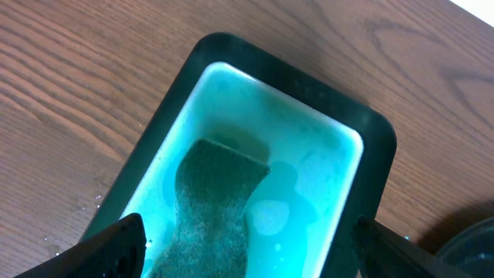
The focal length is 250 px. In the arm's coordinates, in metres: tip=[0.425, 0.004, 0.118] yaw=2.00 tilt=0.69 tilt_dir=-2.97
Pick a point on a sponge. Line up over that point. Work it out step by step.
Sponge: pixel (220, 176)
Going straight down, the gripper lands at: (221, 210)
Gap right in the picture ≈ -0.002 m
Gap up in the picture ≈ 0.024 m
Picture right, in the arm's axes = (cos(yaw), sin(yaw)) = (cos(2.00), sin(2.00)) = (-0.416, 0.909)
Picture up, in the arm's axes = (-sin(yaw), cos(yaw)) = (-0.909, -0.416)
Move = gap right * picture right + gap up * picture up = -0.002 * (-0.416, 0.909) + 0.024 * (-0.909, -0.416) = (-0.021, -0.012) m
Goal = tip + move = (0.425, 0.004) + (-0.021, -0.012) = (0.404, -0.008) m
Length of the move = sqrt((-0.021)^2 + (-0.012)^2) = 0.024 m
Lined up already (within 0.02 m)? 0.024 >= 0.02, so no
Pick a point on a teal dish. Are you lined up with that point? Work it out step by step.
Teal dish: pixel (242, 101)
Going straight down, the gripper lands at: (221, 210)
Gap right in the picture ≈ 0.019 m
Gap up in the picture ≈ 0.095 m
Picture right, in the arm's axes = (cos(yaw), sin(yaw)) = (cos(2.00), sin(2.00)) = (-0.416, 0.909)
Picture up, in the arm's axes = (-sin(yaw), cos(yaw)) = (-0.909, -0.416)
Move = gap right * picture right + gap up * picture up = 0.019 * (-0.416, 0.909) + 0.095 * (-0.909, -0.416) = (-0.094, -0.022) m
Goal = tip + move = (0.425, 0.004) + (-0.094, -0.022) = (0.331, -0.018) m
Length of the move = sqrt((-0.094)^2 + (-0.022)^2) = 0.097 m
Lined up (within 0.02 m)? 0.097 >= 0.02, so no
